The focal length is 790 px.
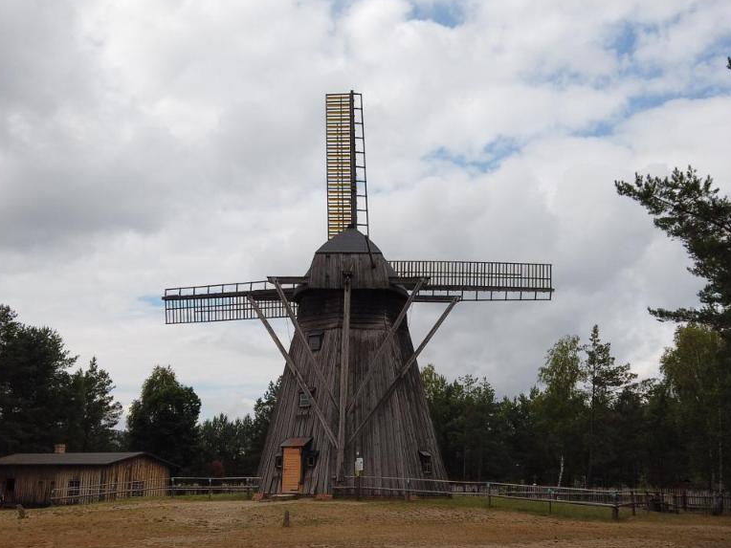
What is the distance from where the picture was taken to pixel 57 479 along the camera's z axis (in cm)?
4511

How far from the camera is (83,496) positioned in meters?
43.2

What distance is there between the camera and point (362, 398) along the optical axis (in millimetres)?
35037

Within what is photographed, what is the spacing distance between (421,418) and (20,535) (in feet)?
65.3

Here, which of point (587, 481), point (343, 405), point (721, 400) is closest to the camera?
point (343, 405)

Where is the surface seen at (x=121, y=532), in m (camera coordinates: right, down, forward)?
(-6.77, 7.16, 21.51)

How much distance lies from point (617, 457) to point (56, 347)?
155 ft

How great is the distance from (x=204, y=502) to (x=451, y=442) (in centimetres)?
4777

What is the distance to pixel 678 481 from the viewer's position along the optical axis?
238ft

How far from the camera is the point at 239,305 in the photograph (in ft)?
133

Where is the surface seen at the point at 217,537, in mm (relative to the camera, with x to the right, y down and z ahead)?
(-3812, 6814, 20019)

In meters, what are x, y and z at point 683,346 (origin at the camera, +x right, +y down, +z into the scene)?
(23.52, 5.42, 58.15)

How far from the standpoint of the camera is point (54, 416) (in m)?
63.4

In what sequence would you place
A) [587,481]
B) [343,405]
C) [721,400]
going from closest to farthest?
1. [343,405]
2. [721,400]
3. [587,481]

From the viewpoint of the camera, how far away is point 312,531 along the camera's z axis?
69.9 ft

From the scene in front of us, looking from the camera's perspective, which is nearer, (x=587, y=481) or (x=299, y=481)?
(x=299, y=481)

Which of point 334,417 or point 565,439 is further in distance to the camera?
point 565,439

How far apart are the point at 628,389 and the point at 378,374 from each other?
27538 mm

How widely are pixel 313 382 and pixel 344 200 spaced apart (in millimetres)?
10216

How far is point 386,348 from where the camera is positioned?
3568 cm

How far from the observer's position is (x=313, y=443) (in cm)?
3469

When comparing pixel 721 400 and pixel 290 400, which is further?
pixel 721 400

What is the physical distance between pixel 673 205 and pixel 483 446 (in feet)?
200
